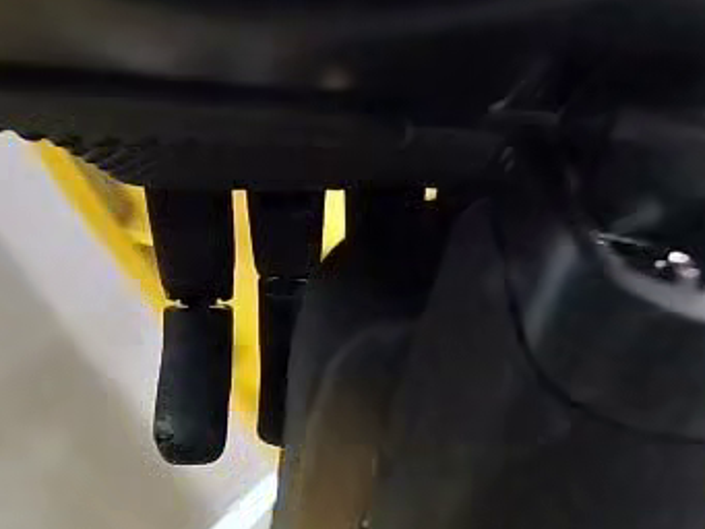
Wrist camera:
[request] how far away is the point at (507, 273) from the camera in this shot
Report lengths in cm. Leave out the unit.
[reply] 6.3
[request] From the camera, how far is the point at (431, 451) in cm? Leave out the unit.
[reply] 7.0
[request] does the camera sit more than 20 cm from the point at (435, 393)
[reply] no
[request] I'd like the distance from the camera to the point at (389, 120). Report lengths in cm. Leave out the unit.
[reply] 6.2
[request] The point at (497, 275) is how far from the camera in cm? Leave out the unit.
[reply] 6.4
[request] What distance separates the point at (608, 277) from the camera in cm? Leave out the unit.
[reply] 5.4
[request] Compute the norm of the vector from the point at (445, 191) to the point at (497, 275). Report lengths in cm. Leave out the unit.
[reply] 1.3
